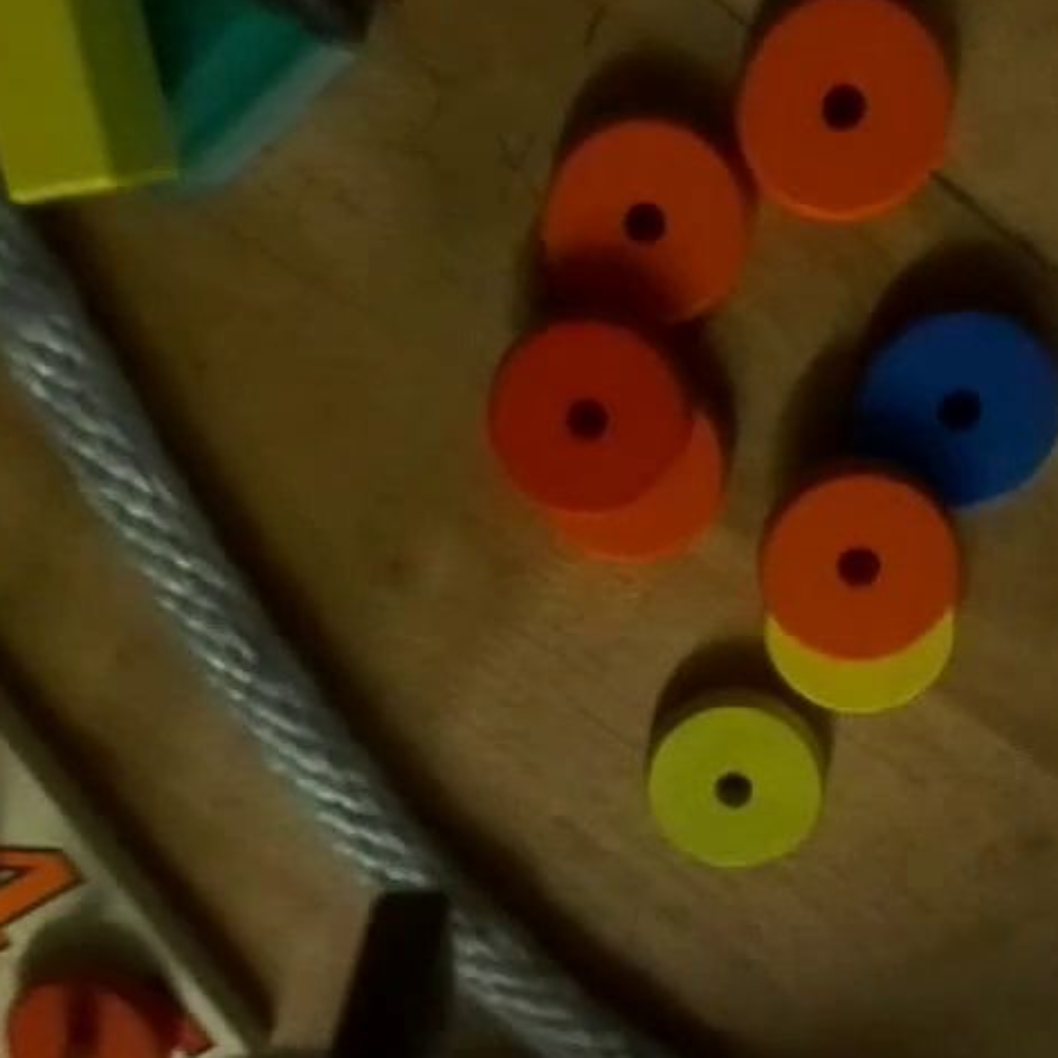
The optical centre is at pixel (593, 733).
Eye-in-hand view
Report the vector from the camera to the orange circle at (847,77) as three numbers in metres, with axes x forward, y left, z up.
(0.279, -0.043, 0.111)
